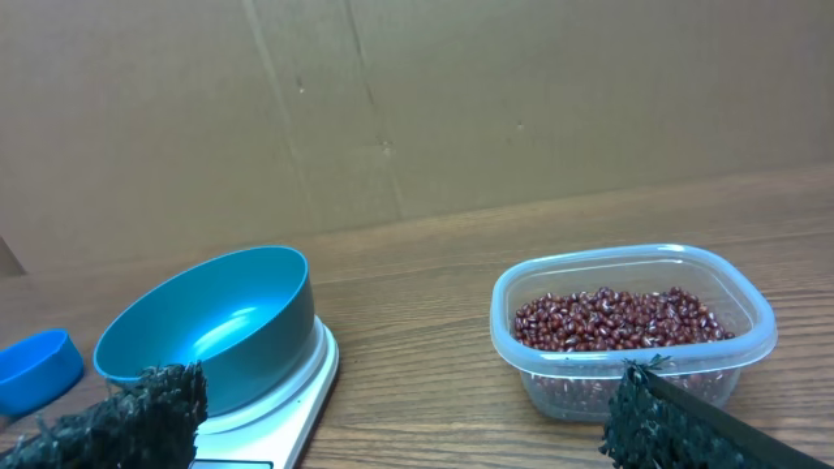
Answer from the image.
### Could the gripper sweep through the whole right half of the photo and hit the blue bowl seen at [227, 317]?
no

### A crop window starts centred on the image; to bring it closer to the white scale seen at [250, 438], should it slide left or right?
left

